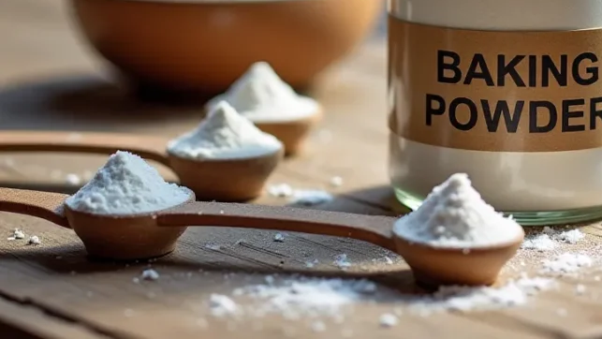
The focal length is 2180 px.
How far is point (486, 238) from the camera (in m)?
0.663
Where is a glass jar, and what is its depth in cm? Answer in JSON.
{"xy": [518, 19], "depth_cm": 71.0}
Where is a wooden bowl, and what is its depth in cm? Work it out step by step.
Location: (226, 24)
Endpoints: (81, 27), (377, 19)
Size in pixels = sqrt((377 - 81)^2 + (27 - 19)^2) = 296 px
Physical size ≈ 11.9 cm
Depth = focal length * physical size / size in pixels = 2180 * 11.9 / 296 = 87.6 cm
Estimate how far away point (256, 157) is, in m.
0.747
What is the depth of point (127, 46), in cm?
87.5
